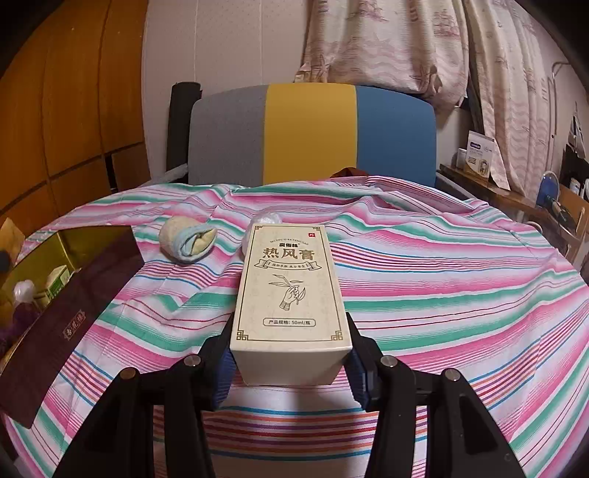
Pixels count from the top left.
sensor-to-striped cloth near (441,287) distance: 0.211 meters.
sensor-to-spot at (270,121) distance: 0.798 meters.
sensor-to-spot at (263,187) distance: 0.404 meters.
sensor-to-spot at (274,93) distance: 0.766 meters.
